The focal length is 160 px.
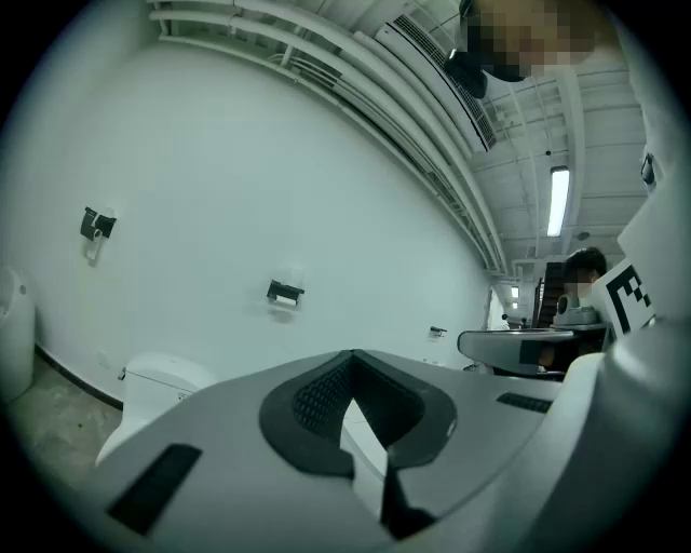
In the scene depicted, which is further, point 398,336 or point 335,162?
point 398,336

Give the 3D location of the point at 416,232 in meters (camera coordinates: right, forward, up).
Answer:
(0.701, 1.521, 0.419)

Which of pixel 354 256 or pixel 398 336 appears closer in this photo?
pixel 354 256

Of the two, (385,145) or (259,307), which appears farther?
(385,145)

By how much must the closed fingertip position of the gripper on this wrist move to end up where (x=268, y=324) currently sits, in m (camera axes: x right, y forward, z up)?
(-0.428, 0.707, -0.218)

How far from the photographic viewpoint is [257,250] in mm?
785

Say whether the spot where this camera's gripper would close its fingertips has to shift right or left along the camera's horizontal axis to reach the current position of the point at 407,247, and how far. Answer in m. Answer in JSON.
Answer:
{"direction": "right", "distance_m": 0.563}

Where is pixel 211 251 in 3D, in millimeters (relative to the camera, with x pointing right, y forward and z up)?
(-655, 658, 115)

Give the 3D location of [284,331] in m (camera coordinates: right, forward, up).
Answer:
(-0.346, 0.864, -0.319)

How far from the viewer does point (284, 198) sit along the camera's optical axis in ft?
2.790

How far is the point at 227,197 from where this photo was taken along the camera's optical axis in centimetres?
68.3

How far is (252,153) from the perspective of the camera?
72.8cm

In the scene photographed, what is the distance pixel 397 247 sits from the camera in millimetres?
1362

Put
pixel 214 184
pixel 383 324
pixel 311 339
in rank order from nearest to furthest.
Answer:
pixel 214 184, pixel 311 339, pixel 383 324

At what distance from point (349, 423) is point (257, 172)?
1.432 m

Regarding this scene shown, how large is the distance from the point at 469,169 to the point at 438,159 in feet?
1.332

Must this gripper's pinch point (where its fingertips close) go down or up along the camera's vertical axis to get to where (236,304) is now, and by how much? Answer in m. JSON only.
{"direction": "down", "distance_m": 0.095}

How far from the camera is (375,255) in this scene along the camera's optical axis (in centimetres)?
122.2

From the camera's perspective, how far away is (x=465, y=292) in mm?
2347

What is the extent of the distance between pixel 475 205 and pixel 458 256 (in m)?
0.775

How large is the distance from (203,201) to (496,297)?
5700 millimetres

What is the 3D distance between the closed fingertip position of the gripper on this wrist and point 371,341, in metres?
1.219

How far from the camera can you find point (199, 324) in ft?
2.045

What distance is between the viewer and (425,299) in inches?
63.92

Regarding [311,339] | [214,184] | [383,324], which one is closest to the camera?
[214,184]

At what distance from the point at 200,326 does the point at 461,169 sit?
2.345 metres

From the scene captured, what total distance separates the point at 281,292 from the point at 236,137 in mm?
938
